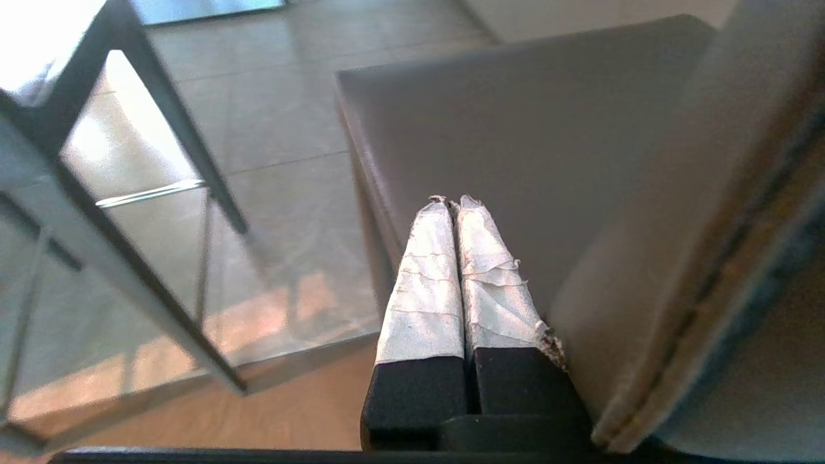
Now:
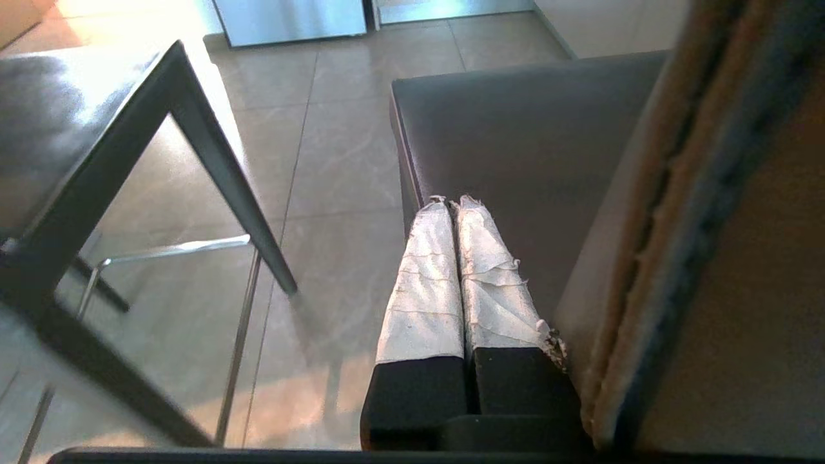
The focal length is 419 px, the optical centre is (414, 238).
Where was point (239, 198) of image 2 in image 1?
[188, 134]
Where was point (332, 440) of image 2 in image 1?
[298, 340]
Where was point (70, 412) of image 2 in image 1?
[40, 359]
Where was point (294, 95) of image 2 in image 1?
[218, 67]
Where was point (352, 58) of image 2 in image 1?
[272, 30]
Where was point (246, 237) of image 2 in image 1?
[195, 181]
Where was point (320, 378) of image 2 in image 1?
[280, 295]
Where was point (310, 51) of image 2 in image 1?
[228, 26]
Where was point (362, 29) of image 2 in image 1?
[278, 3]
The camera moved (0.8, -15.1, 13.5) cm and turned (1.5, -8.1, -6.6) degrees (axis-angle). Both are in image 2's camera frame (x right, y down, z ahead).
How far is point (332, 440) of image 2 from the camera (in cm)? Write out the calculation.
Match in image 1: (298, 340)
Lens distortion: small
Without the rotation = (298, 340) rotated by (-1.5, 8.1, 6.6) degrees = (348, 338)
Shift in y = 338 - 440 = -102 px
Pixels from centre = 338 - 238 = 100 px
Depth = (focal length * move down - pixels from centre * move ahead) / shift = (419 * (-15.1) - 100 * 13.5) / (-102) = (-6326.9 - 1350) / (-102) = -7676.9 / (-102) = 75.3 cm
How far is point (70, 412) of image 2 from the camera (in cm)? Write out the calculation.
Match in image 1: (40, 359)
Lens distortion: small
Without the rotation = (40, 359) rotated by (-1.5, 8.1, 6.6) degrees = (123, 321)
Shift in y = 321 - 412 = -91 px
Pixels from centre = 321 - 238 = 83 px
Depth = (focal length * move down - pixels from centre * move ahead) / shift = (419 * (-15.1) - 83 * 13.5) / (-91) = (-6326.9 - 1120.5) / (-91) = -7447.4 / (-91) = 81.8 cm
